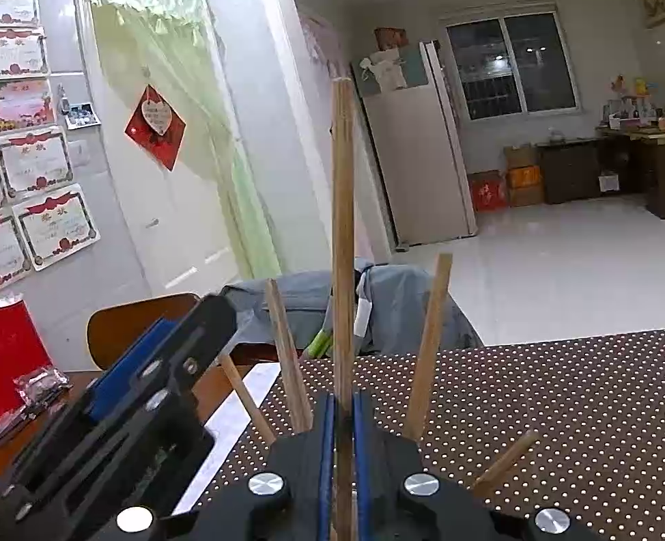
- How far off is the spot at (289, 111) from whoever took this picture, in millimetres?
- 2113 millimetres
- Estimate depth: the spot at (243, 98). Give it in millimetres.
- 2137 millimetres
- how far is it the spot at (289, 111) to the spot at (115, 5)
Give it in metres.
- 1.074 metres
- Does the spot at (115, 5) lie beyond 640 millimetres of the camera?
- yes
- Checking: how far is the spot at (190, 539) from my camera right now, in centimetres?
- 6.3 centimetres
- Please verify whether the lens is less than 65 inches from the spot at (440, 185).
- no
